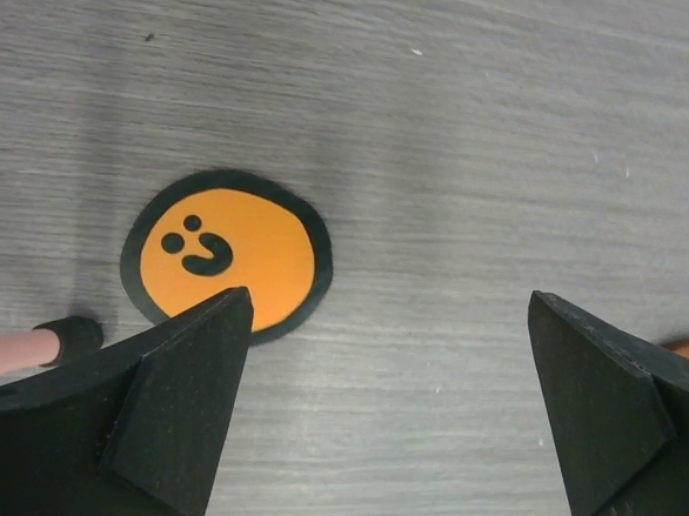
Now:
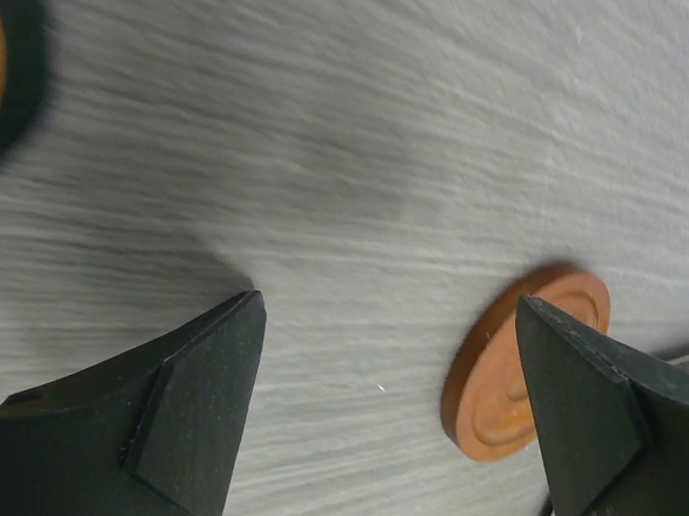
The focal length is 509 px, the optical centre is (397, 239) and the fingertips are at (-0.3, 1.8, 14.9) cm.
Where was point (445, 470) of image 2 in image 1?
out of view
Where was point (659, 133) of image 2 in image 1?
out of view
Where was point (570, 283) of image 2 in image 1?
out of view
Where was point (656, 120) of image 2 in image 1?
out of view
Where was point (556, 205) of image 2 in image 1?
[661, 292]
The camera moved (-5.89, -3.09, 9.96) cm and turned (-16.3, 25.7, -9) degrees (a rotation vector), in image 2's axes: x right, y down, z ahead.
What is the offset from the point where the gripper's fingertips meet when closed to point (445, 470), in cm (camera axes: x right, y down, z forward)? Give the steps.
Match in image 1: out of view, so can't triangulate
Depth ~ 26.1 cm
Right of the camera = (x - centre x) * depth / focal length = (445 - 397) * 26.1 / 509 = 2.5 cm
Down from the camera = (y - centre y) * depth / focal length = (470 - 239) * 26.1 / 509 = 11.8 cm
Offset = (right, down, depth) - fingertips = (2.5, 11.8, 26.1) - (-0.3, 1.8, 14.9) = (2.8, 10.0, 11.2) cm
Is that point where the fingertips would close? no
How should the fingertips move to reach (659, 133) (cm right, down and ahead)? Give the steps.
Match in image 1: out of view, so can't triangulate
Depth ~ 24.9 cm
Right of the camera = (x - centre x) * depth / focal length = (659 - 397) * 24.9 / 509 = 12.8 cm
Down from the camera = (y - centre y) * depth / focal length = (133 - 239) * 24.9 / 509 = -5.2 cm
Offset = (right, down, depth) - fingertips = (12.8, -5.2, 24.9) - (-0.3, 1.8, 14.9) = (13.1, -7.0, 10.0) cm
Is that point where the fingertips would close? no
